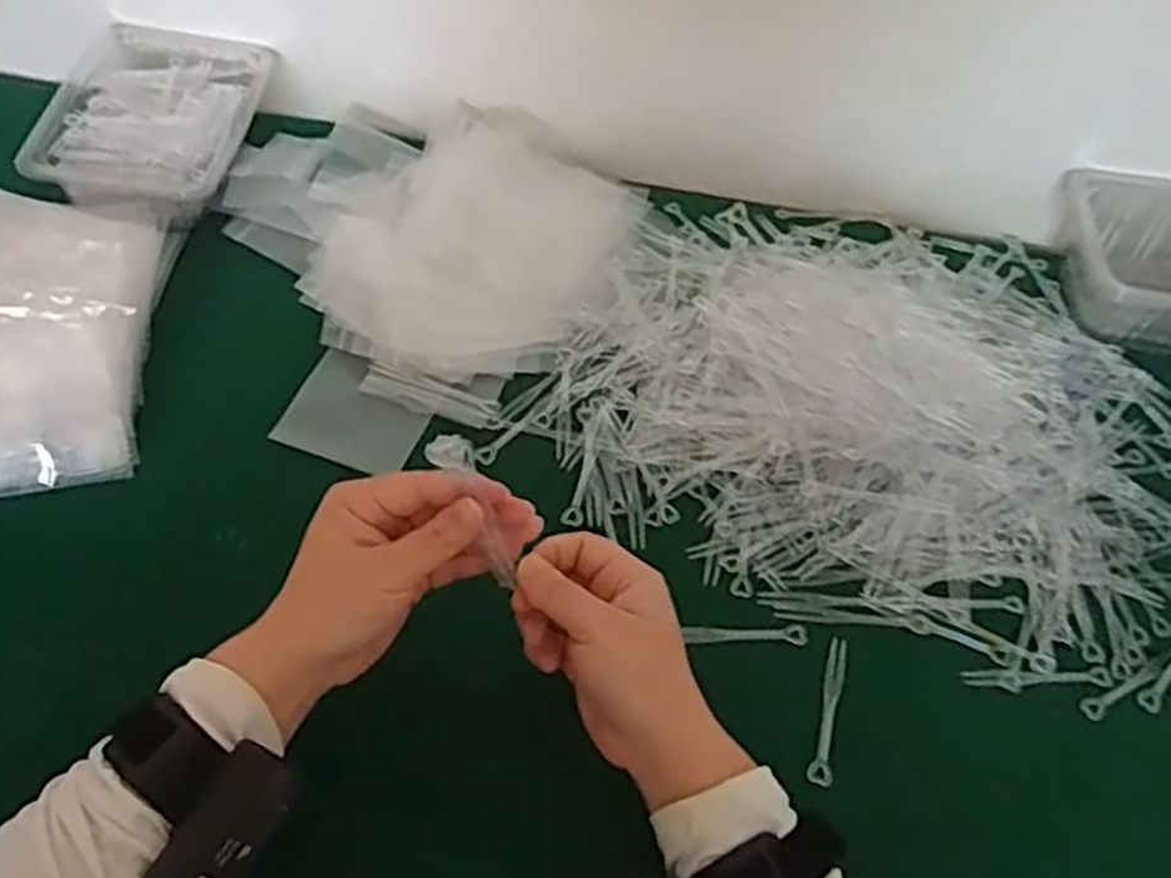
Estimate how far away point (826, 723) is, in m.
0.500
